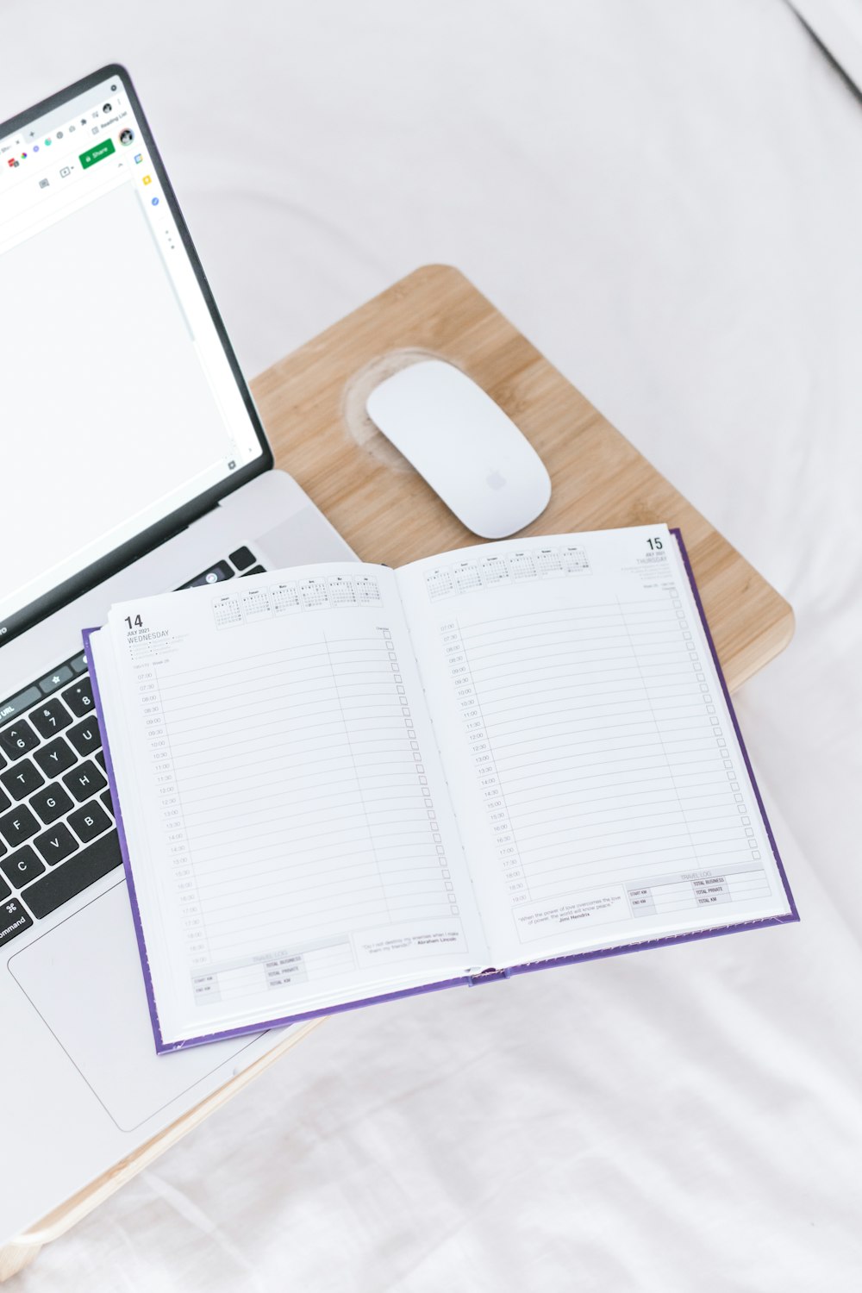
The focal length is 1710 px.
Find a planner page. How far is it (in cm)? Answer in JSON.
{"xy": [282, 799], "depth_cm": 78.6}
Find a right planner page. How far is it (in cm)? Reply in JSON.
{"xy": [588, 742], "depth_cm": 81.1}
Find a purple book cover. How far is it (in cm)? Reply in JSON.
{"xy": [461, 979], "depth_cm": 78.3}
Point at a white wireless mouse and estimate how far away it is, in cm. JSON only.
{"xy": [463, 446], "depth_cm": 90.0}
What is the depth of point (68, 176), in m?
0.745
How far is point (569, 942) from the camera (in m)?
0.775
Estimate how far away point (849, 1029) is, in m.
0.977
